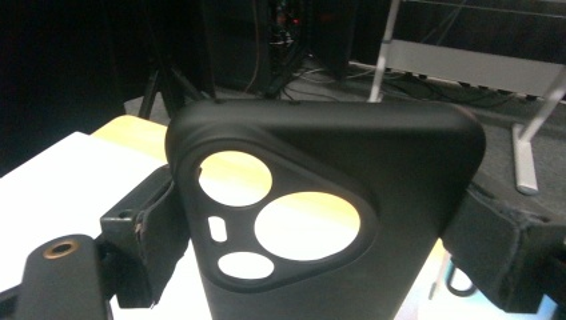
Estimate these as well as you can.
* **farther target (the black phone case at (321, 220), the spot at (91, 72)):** spot at (91, 72)
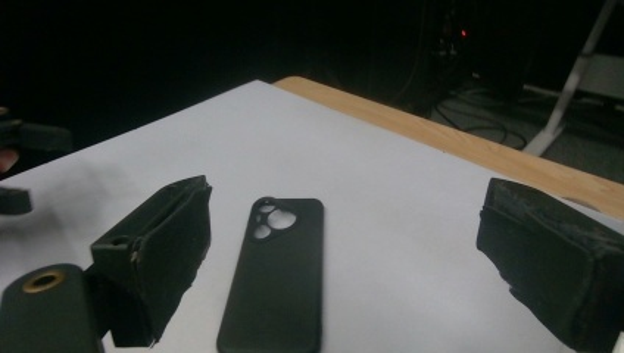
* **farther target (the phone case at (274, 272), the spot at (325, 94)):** spot at (325, 94)
